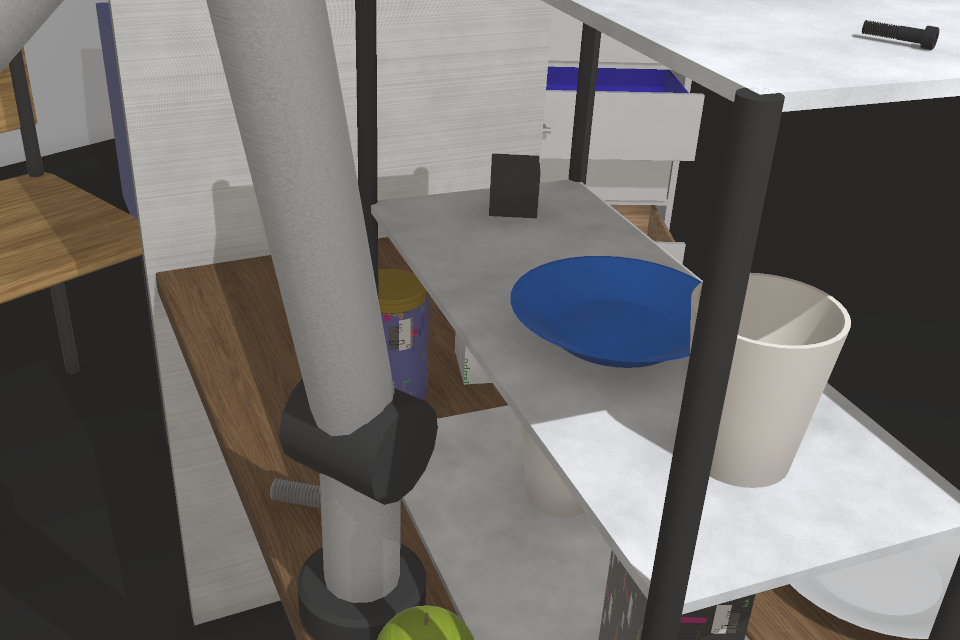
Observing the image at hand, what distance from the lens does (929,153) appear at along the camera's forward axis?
3712 mm

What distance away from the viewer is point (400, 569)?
2.593ft

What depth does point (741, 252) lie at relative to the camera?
14.51 inches

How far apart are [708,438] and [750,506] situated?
0.146 m

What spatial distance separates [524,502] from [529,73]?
69.2 centimetres

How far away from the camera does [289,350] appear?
3.717 feet

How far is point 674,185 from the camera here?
2319 millimetres

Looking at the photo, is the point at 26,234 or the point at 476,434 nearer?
the point at 476,434

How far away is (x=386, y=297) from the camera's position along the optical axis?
97.2 centimetres

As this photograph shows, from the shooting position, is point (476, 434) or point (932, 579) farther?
point (476, 434)

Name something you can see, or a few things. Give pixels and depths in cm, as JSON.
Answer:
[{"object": "block", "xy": [514, 185], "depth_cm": 84.2}, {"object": "cup", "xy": [774, 376], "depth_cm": 50.3}]

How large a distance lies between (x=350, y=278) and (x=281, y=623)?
3.764 feet

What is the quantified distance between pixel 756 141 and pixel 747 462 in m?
0.242

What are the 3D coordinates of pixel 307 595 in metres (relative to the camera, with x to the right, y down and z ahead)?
(-0.131, 0.210, 0.762)

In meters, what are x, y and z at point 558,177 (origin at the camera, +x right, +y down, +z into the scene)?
(0.179, -0.324, 2.276)

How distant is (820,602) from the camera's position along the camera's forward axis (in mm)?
800

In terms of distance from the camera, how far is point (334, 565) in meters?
0.747

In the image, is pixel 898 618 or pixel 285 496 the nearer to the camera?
pixel 898 618
